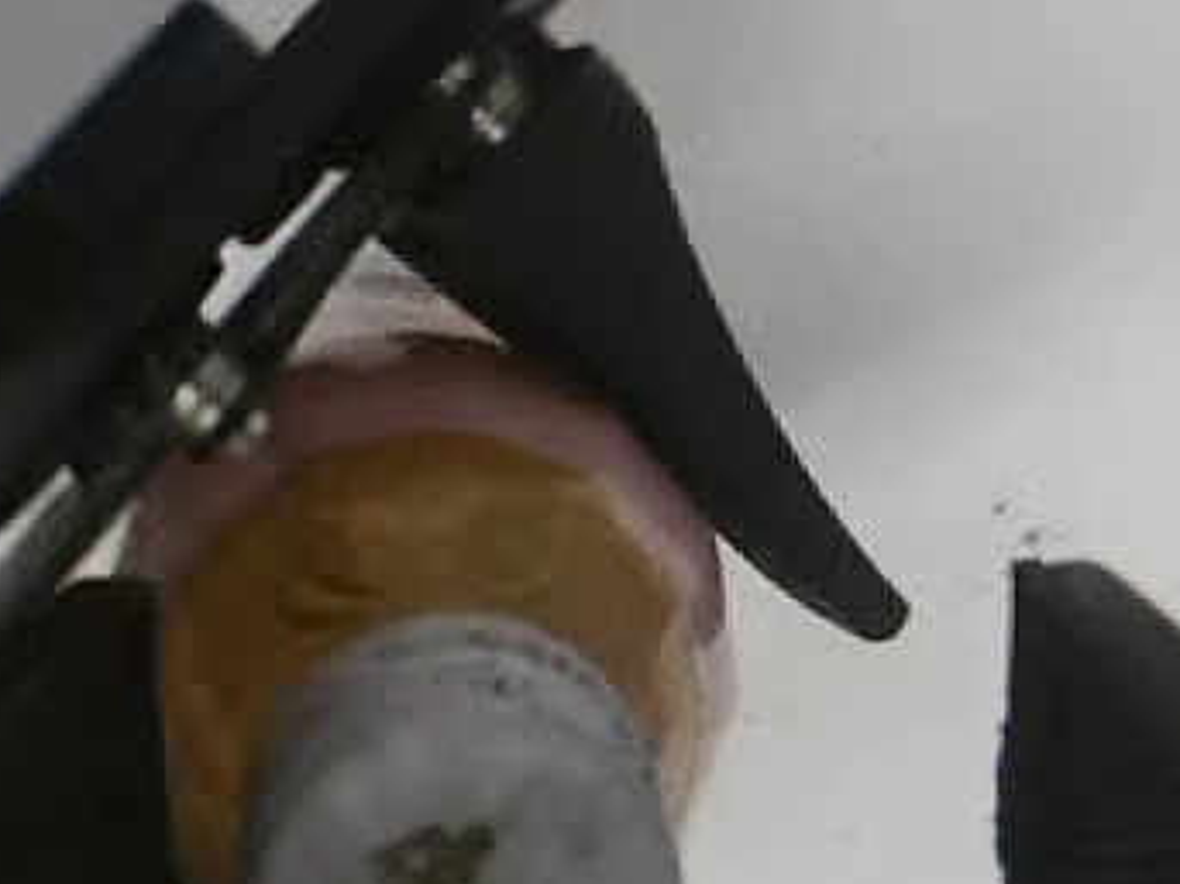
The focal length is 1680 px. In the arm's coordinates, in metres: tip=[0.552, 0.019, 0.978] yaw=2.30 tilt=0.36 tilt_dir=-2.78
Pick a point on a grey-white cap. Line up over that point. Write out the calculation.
Grey-white cap: pixel (462, 875)
Where the gripper would land: (597, 699)
Offset right in the image ≈ -0.010 m
Offset up in the image ≈ -0.004 m
Image right, in the arm's axes = (cos(yaw), sin(yaw)) = (cos(2.30), sin(2.30)) = (-0.666, 0.746)
Image up, in the arm's axes = (-sin(yaw), cos(yaw)) = (-0.746, -0.666)
Move = offset right × image right + offset up × image up = -0.010 × (-0.666, 0.746) + (-0.004) × (-0.746, -0.666) = (0.010, -0.005) m
New position = tip + move = (0.552, 0.019) + (0.010, -0.005) = (0.562, 0.014) m
Distance to move = √(0.010² + (-0.005)²) = 0.011 m
Lined up to begin with (within 0.02 m)? 0.011 < 0.02, so yes
